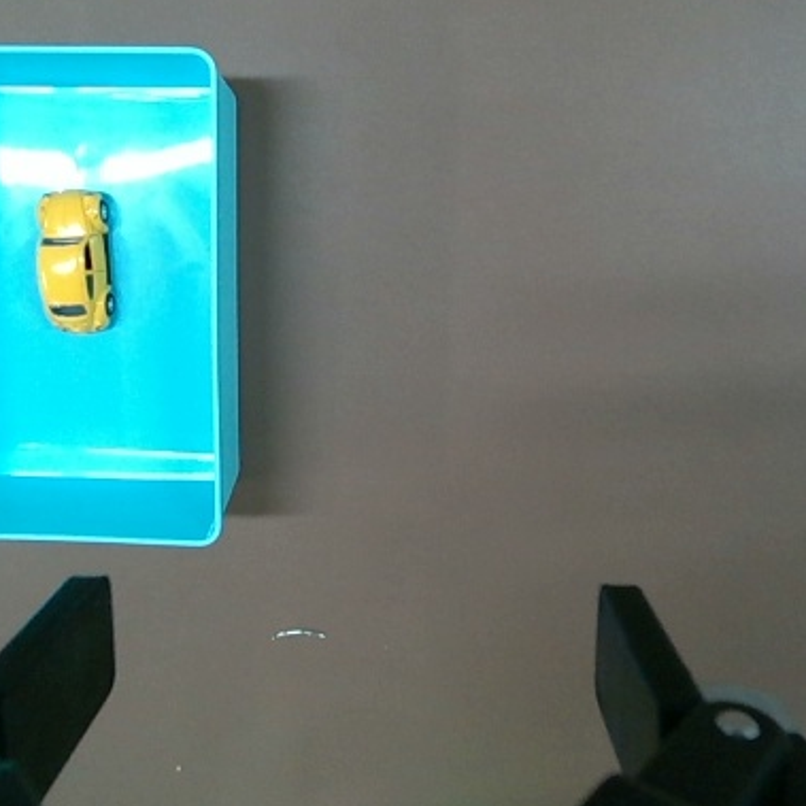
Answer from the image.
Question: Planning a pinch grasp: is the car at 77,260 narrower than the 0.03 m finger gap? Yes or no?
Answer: No.

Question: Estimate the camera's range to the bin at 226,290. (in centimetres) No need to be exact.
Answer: Roughly 57 cm.

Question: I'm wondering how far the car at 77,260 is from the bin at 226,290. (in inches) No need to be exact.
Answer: Roughly 4 in.

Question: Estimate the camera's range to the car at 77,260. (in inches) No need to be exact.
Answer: Roughly 23 in.

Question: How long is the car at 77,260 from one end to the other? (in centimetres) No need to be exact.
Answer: Roughly 10 cm.

